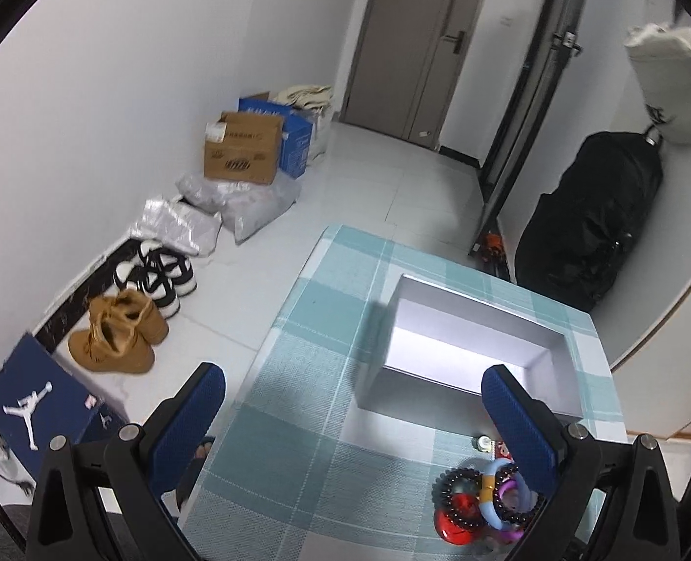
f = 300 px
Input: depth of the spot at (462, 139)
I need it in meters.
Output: 2.129
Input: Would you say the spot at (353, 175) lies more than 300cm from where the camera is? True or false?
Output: False.
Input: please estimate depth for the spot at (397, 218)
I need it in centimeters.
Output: 130.2
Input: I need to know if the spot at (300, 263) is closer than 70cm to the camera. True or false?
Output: False.
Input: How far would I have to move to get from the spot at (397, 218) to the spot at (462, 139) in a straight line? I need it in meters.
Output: 1.398
